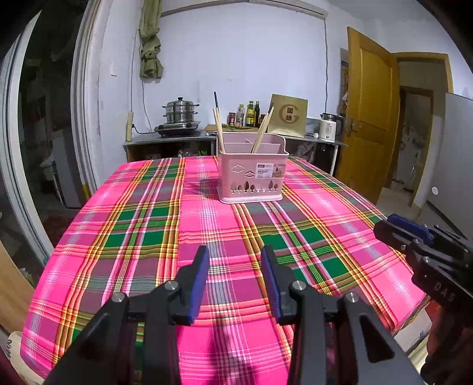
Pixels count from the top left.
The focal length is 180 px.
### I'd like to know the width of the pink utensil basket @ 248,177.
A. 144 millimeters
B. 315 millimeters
A

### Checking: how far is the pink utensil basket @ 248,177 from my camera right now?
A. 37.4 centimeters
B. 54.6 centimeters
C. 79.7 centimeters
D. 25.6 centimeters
A

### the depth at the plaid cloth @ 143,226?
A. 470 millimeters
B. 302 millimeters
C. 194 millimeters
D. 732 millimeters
B

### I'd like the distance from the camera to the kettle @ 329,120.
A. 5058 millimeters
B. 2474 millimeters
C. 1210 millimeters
C

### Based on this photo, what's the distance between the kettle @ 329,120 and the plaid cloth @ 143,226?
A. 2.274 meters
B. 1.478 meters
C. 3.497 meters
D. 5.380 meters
B

